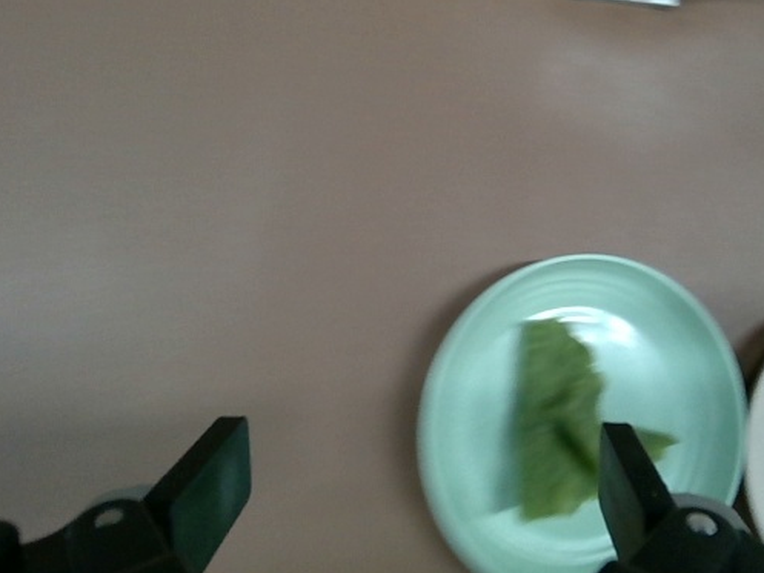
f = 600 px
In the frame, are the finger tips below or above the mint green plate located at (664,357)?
The finger tips appear below the mint green plate located at (664,357) in the frame.
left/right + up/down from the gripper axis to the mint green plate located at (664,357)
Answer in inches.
It's 5.4 in to the right and 1.6 in down.
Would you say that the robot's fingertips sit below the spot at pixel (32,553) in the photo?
No.
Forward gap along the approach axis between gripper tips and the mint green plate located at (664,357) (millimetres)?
Approx. 210 mm.
